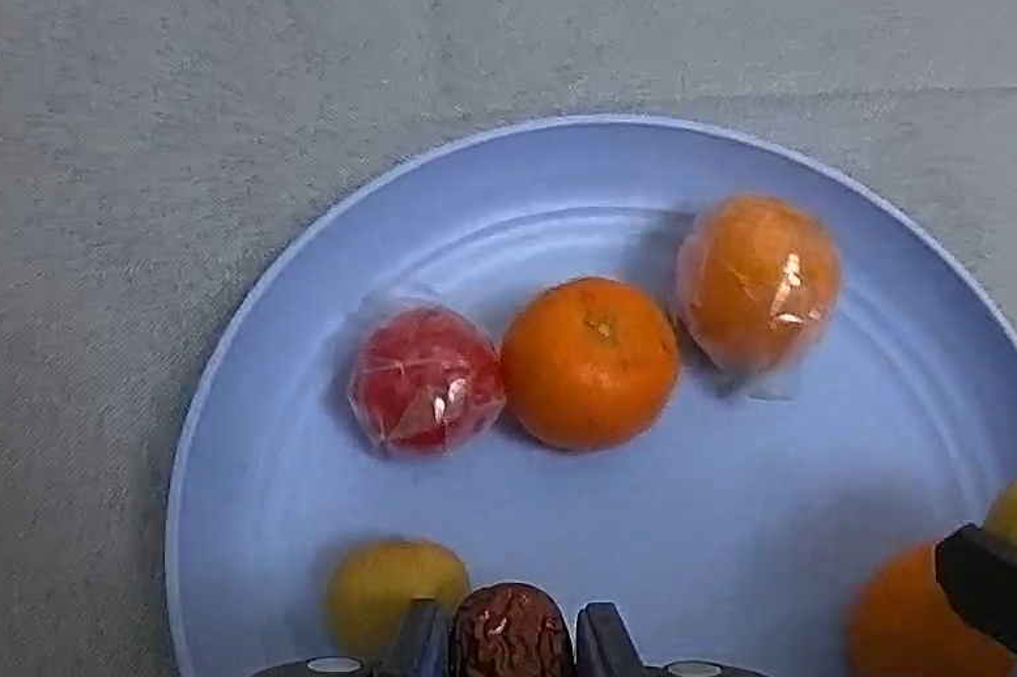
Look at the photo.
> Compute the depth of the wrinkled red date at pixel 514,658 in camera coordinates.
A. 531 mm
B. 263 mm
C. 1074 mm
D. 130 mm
D
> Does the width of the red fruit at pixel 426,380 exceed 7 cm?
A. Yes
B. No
B
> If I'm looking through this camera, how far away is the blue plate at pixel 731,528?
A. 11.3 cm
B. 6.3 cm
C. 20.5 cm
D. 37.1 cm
C
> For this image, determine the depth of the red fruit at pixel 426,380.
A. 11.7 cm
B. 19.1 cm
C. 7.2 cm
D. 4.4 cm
B
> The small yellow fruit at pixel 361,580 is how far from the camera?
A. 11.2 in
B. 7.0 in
B
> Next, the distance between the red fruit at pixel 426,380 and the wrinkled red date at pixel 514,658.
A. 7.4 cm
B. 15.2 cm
A
